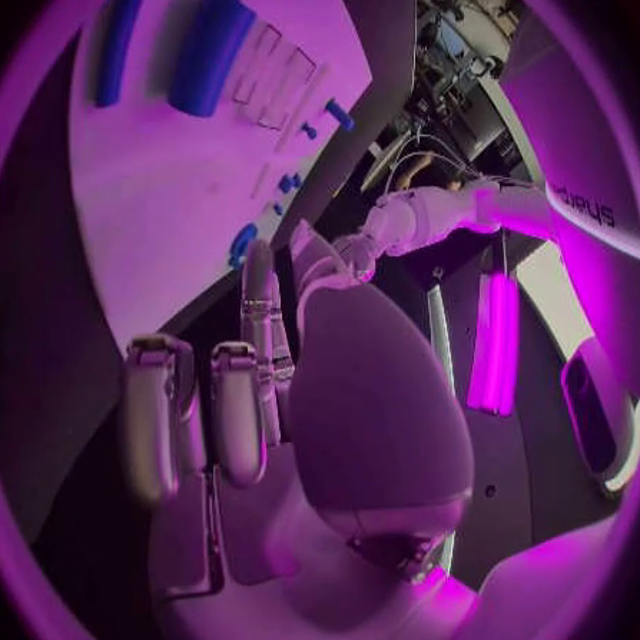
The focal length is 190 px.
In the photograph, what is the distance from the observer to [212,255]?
26.9 centimetres

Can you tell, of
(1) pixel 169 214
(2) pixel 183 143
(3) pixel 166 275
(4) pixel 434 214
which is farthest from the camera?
(4) pixel 434 214

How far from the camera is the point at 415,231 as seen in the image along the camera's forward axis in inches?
14.99

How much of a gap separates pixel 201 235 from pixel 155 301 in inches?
3.66

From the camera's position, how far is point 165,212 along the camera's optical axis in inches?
5.15

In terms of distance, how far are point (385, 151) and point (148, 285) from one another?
1774 mm

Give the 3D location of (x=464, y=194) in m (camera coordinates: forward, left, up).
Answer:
(0.385, -0.379, 0.265)

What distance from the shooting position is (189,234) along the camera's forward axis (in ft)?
0.61

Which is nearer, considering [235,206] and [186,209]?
[186,209]

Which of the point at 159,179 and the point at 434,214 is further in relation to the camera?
the point at 434,214

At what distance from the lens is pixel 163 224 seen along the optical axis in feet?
0.45

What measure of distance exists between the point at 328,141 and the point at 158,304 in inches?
14.44

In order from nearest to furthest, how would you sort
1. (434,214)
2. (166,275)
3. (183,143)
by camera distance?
(183,143) → (166,275) → (434,214)

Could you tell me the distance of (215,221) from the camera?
217mm

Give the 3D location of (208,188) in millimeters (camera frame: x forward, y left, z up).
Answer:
(164, 115, 111)

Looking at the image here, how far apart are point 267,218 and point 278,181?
3.66 inches

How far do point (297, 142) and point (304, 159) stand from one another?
2.51 inches

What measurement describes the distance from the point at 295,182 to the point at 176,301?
254 mm

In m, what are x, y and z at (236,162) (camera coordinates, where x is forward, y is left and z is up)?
(0.173, 0.089, 0.138)

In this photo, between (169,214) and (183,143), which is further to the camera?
(169,214)

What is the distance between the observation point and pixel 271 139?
189 mm

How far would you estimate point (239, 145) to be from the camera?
0.16m

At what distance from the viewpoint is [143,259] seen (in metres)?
0.14
